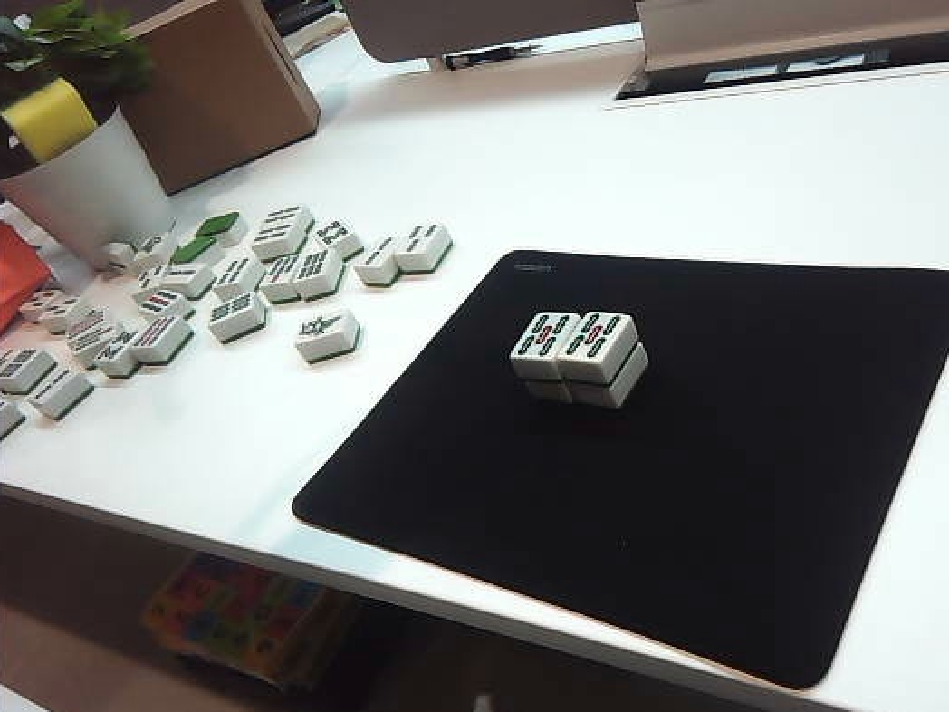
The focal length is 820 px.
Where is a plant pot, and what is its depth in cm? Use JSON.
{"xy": [95, 194], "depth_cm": 90.8}
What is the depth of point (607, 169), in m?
0.745
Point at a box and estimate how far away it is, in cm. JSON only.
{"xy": [229, 98], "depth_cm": 101.1}
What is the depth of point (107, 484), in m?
0.650
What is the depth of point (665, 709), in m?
1.233
